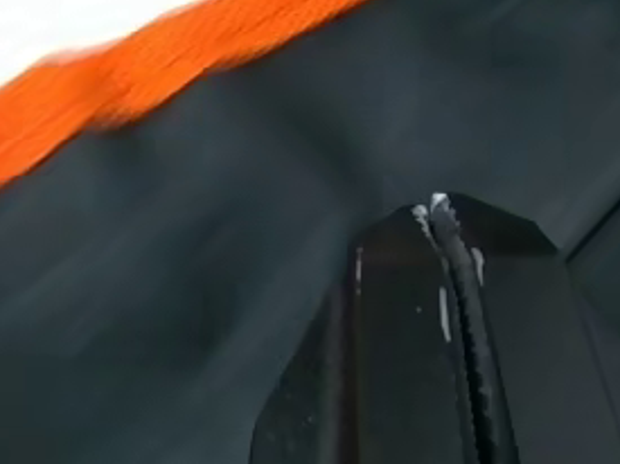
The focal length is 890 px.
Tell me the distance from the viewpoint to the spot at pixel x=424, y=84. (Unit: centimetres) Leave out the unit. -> 11.4
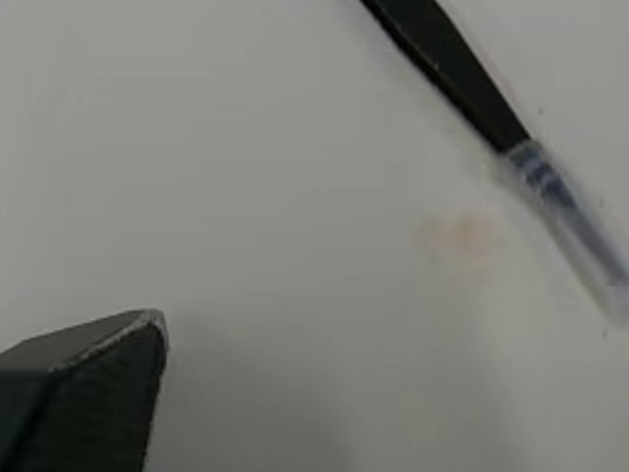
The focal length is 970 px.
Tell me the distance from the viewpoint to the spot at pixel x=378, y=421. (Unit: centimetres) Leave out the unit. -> 9.8
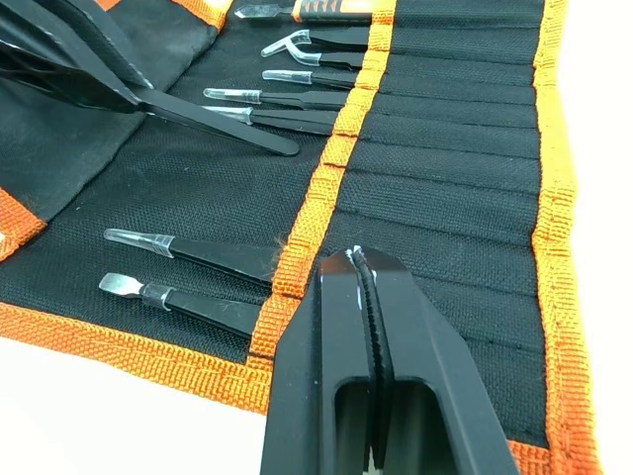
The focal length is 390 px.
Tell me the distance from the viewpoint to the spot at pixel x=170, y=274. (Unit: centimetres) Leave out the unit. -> 11.7
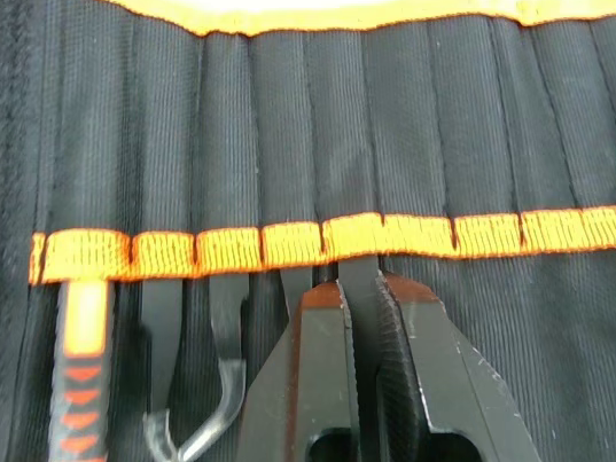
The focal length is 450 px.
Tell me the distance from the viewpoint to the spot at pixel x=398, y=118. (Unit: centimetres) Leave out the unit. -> 11.4
